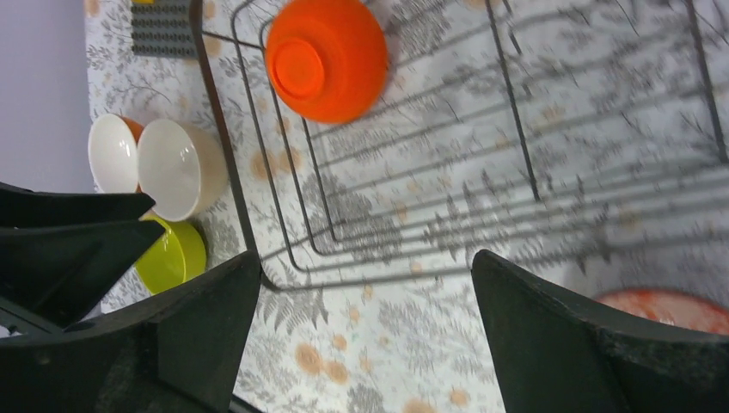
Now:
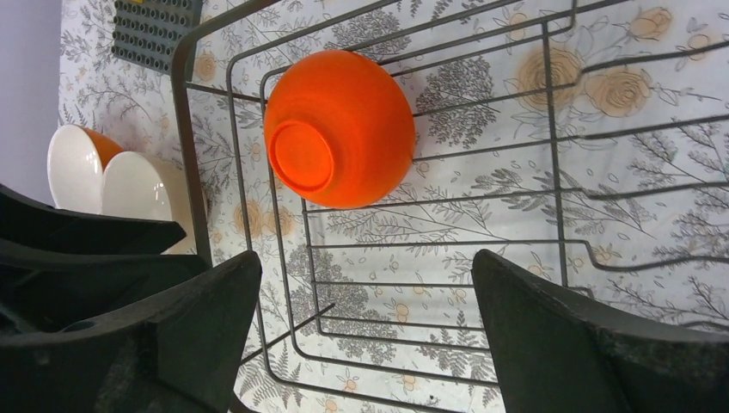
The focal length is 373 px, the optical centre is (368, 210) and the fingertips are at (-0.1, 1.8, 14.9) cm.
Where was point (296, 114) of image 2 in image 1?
[291, 32]
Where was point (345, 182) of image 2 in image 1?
[334, 87]
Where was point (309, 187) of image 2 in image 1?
[304, 95]
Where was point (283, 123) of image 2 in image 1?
[281, 41]
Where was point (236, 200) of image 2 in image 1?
[251, 153]
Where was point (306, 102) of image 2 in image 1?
[298, 22]
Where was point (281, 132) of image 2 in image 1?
[280, 50]
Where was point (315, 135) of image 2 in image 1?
[307, 48]
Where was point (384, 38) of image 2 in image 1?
out of view
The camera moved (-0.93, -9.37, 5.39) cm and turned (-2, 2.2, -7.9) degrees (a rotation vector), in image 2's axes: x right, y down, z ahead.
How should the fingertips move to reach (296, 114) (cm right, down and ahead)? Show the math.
In image 1: (291, 32)
Lens distortion: small
With the camera's turn undone = (291, 32) rotated by (2, -2.2, 7.9) degrees = (301, 4)
Parallax in y = 4 - 114 = -110 px
Pixels from centre = 4 - 210 = -206 px
Depth = (focal length × move down - pixels from centre × move ahead) / parallax = (373 × (-9.37) - (-206) × 5.39) / (-110) = (-3495.01 - (-1110.34)) / (-110) = -2384.67 / (-110) = 21.7 cm
Right of the camera = (x - centre x) × depth / focal length = (296 - 368) × 21.7 / 373 = -4.2 cm
Down from the camera = (y - centre y) × depth / focal length = (114 - 210) × 21.7 / 373 = -5.6 cm
From the fingertips = (right, down, depth) - fingertips = (-4.2, -5.6, 21.7) - (-0.1, 1.8, 14.9) = (-4.1, -7.4, 6.8) cm
Would the fingertips close on that exact spot? no
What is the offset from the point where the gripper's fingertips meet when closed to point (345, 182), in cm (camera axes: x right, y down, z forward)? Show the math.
In image 1: (334, 87)
Lens distortion: small
With the camera's turn undone = (334, 87) rotated by (2, -2.2, 7.9) degrees = (337, 67)
Parallax in y = 67 - 182 = -115 px
Pixels from centre = 67 - 210 = -143 px
Depth = (focal length × move down - pixels from centre × move ahead) / parallax = (373 × (-9.37) - (-143) × 5.39) / (-115) = (-3495.01 - (-770.77)) / (-115) = -2724.24 / (-115) = 23.7 cm
Right of the camera = (x - centre x) × depth / focal length = (345 - 368) × 23.7 / 373 = -1.5 cm
Down from the camera = (y - centre y) × depth / focal length = (182 - 210) × 23.7 / 373 = -1.8 cm
From the fingertips = (right, down, depth) - fingertips = (-1.5, -1.8, 23.7) - (-0.1, 1.8, 14.9) = (-1.4, -3.6, 8.8) cm
Would the fingertips close on that exact spot? no
